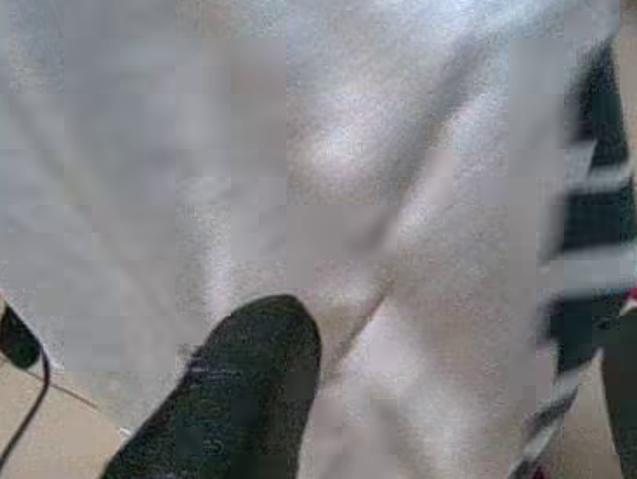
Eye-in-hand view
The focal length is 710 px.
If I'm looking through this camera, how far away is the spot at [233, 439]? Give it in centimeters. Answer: Roughly 6.5 centimeters.
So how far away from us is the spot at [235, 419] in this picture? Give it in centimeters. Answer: Roughly 6.7 centimeters.
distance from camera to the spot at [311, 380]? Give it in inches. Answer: Roughly 3.9 inches.
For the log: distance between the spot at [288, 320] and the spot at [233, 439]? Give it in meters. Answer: Roughly 0.026 meters.
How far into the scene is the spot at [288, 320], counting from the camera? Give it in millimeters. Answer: Roughly 89 millimeters.
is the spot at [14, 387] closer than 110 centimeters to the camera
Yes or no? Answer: Yes.
